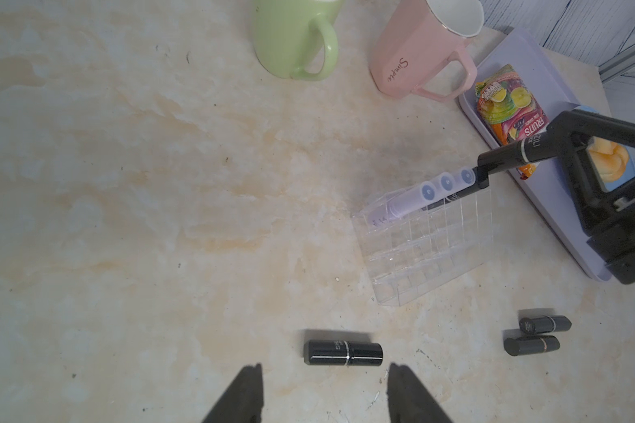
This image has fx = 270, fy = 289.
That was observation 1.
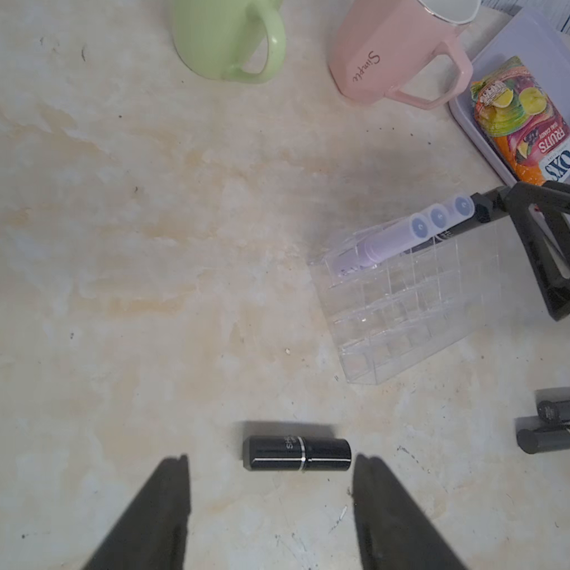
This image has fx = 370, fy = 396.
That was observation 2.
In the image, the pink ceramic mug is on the right.
